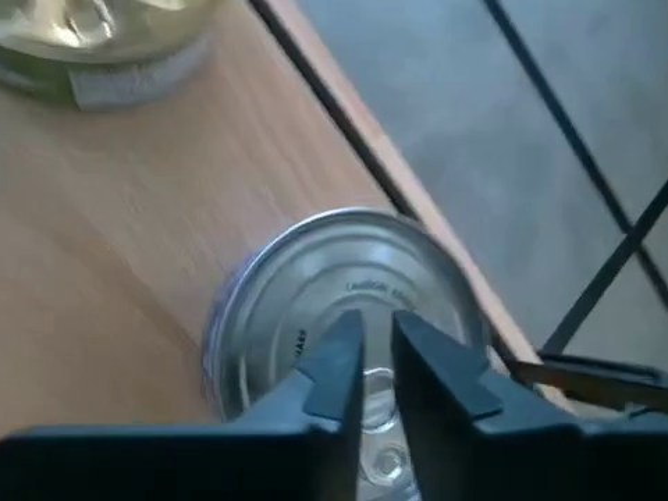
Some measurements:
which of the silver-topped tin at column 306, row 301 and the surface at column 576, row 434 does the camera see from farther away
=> The silver-topped tin at column 306, row 301
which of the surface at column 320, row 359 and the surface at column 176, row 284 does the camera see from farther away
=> The surface at column 176, row 284
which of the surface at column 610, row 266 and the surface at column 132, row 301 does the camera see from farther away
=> The surface at column 610, row 266
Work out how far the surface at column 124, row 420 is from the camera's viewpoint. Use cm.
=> 12.9cm
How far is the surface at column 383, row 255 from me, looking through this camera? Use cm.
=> 13.1cm
